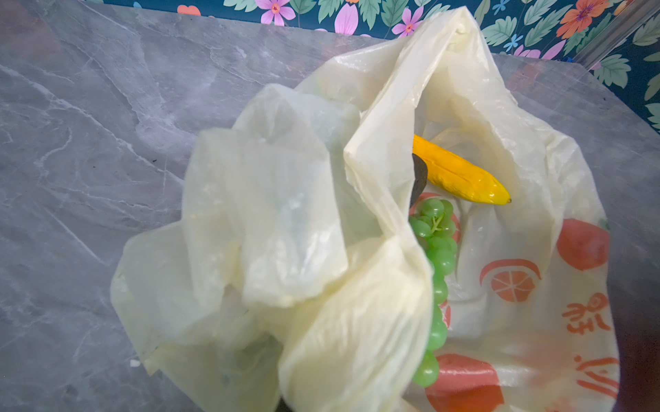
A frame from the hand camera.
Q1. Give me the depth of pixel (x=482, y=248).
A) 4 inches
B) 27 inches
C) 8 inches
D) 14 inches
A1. C) 8 inches

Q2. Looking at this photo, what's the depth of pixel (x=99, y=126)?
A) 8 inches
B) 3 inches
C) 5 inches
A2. A) 8 inches

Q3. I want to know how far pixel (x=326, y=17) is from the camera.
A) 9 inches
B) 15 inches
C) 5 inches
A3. B) 15 inches

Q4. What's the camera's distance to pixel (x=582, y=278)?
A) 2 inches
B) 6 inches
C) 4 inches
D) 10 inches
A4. B) 6 inches

